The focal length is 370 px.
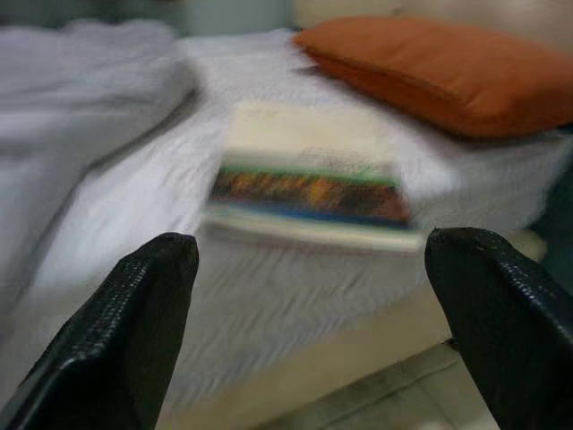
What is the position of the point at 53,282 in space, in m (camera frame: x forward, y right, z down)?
(0.276, -0.182, 0.052)

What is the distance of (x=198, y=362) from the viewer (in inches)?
14.50

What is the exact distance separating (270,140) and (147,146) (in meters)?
0.15

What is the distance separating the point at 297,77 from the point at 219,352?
54.3 cm

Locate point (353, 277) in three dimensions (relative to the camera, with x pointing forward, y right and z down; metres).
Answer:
(0.418, 0.073, 0.072)

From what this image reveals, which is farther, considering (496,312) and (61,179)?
(61,179)

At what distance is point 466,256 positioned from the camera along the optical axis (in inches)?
3.14

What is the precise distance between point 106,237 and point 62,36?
0.77m

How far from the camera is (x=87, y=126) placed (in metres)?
0.35

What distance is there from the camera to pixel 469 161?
1.520 feet

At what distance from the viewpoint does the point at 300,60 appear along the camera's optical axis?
32.58 inches

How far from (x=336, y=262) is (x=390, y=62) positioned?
1.004ft

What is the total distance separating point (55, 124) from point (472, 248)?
0.36m

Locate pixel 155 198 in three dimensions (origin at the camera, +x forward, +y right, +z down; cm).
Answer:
(34.7, -12.9, -1.6)

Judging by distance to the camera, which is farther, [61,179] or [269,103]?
[269,103]

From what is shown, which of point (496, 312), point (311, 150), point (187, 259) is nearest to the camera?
point (496, 312)

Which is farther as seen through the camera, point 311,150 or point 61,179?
point 311,150

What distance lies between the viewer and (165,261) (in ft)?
0.26

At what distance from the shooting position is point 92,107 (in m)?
0.38

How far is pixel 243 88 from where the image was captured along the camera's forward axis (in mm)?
656

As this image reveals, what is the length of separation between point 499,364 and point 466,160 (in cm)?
44.6

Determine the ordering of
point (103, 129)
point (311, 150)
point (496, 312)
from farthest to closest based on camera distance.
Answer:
point (311, 150)
point (103, 129)
point (496, 312)

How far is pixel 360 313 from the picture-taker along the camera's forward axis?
459 millimetres
